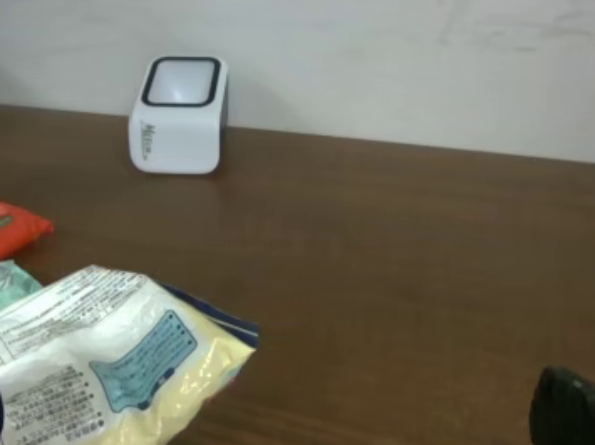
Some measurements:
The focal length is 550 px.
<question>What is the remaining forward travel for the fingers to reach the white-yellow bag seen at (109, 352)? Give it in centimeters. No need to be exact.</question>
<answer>16 centimeters.</answer>
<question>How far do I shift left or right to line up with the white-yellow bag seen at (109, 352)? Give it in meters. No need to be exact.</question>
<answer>Left 0.08 meters.</answer>
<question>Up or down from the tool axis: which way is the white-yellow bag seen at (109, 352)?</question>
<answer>Down.</answer>
